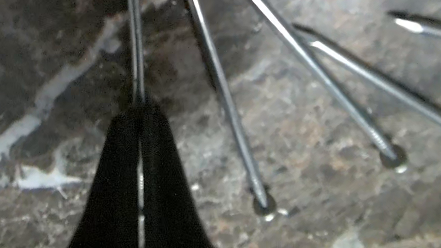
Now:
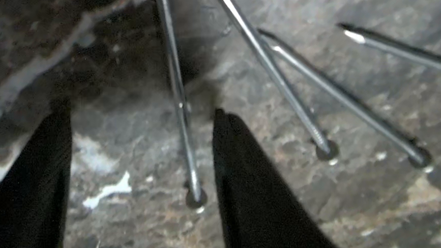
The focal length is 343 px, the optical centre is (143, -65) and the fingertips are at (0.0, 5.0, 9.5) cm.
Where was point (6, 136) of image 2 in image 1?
[47, 143]
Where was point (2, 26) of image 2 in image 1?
[30, 37]
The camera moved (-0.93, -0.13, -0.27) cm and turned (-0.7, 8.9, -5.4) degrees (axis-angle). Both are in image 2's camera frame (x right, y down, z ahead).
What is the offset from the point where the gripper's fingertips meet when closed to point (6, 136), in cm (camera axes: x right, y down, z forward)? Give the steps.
Same point in image 1: (47, 143)
Lens distortion: small
Corrected for the turn = (47, 143) rotated by (0.7, -8.9, 5.4) degrees = (-33, 137)
Shift in x = -33 - 6 = -39 px
Pixels from centre = -33 - 143 = -176 px
Depth = (focal length * move right - pixels from centre * move ahead) / shift = (343 * (-0.93) - (-176) * (-0.27)) / (-39) = (-318.99 - 47.52) / (-39) = -366.51 / (-39) = 9.4 cm
Right of the camera: about -3.8 cm
Down from the camera: about 5.1 cm
Offset = (right, down, depth) - fingertips = (-3.8, 5.1, 9.4) - (0.0, 5.0, 9.5) = (-3.8, 0.1, -0.1) cm
Between the fingers? maybe
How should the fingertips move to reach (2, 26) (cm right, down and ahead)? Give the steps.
Same point in image 1: (30, 37)
Lens distortion: small
Corrected for the turn = (30, 37) rotated by (0.7, -8.9, 5.4) degrees = (-42, 25)
Shift in x = -42 - 2 = -44 px
Pixels from centre = -42 - 143 = -185 px
Depth = (focal length * move right - pixels from centre * move ahead) / shift = (343 * (-0.93) - (-185) * (-0.27)) / (-44) = (-318.99 - 49.95) / (-44) = -368.94 / (-44) = 8.4 cm
Right of the camera = (x - centre x) * depth / focal length = (2 - 143) * 8.4 / 343 = -3.5 cm
Down from the camera = (y - centre y) * depth / focal length = (26 - (-65)) * 8.4 / 343 = 2.2 cm
Offset = (right, down, depth) - fingertips = (-3.5, 2.2, 8.4) - (0.0, 5.0, 9.5) = (-3.5, -2.8, -1.1) cm
Between the fingers? no
